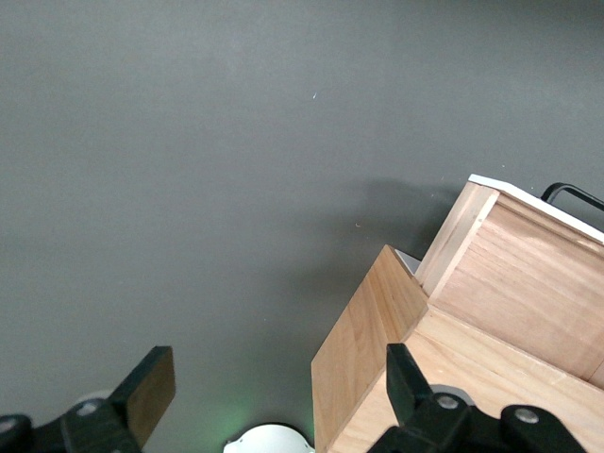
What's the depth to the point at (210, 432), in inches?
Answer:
Approximately 27.4 in
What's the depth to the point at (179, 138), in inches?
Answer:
Approximately 21.1 in
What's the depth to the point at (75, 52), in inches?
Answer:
Approximately 19.7 in
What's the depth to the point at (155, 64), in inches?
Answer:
Approximately 19.9 in
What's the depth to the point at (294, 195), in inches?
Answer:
Approximately 22.2 in
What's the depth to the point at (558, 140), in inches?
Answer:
Approximately 21.5 in
